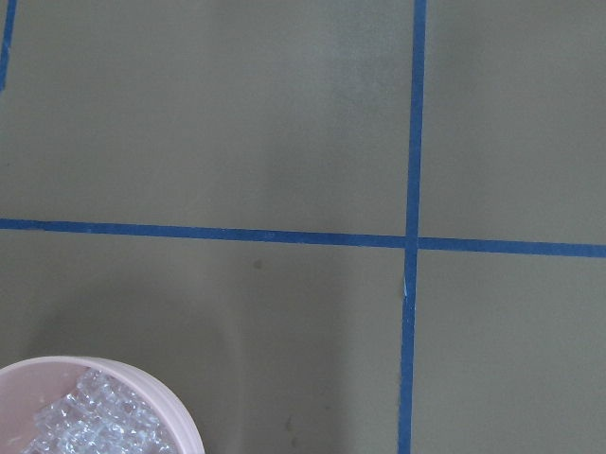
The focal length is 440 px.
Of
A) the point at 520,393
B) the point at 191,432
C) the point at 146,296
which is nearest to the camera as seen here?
the point at 191,432

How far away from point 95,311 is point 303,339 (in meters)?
0.192

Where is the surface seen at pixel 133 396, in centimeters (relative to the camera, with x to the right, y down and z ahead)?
(-13.3, 13.3, 34.0)

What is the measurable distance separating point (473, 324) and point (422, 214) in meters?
0.099

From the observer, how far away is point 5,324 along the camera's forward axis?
408 mm

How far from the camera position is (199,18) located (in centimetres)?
41.3

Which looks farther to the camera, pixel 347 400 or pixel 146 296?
pixel 146 296

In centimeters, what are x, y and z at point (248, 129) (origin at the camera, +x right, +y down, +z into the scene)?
(-5.0, -8.7, 39.6)

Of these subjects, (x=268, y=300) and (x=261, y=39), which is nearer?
(x=268, y=300)

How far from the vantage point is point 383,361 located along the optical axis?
1.186 feet

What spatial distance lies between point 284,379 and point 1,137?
14.15 inches

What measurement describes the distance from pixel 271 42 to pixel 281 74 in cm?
3.3

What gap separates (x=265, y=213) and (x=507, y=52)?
249mm

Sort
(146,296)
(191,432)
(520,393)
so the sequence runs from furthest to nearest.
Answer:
(146,296) → (520,393) → (191,432)

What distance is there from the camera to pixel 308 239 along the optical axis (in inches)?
14.93

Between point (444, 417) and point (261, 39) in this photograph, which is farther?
point (261, 39)

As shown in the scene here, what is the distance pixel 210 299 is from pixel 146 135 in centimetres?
16.4

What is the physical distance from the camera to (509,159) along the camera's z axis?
36.4 cm

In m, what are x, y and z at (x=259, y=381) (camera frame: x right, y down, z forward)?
(-0.038, 0.133, 0.372)

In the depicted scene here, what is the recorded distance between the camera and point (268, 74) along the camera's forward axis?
39.9 cm

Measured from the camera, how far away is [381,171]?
0.377m

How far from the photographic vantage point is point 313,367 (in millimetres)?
368

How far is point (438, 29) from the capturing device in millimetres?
383
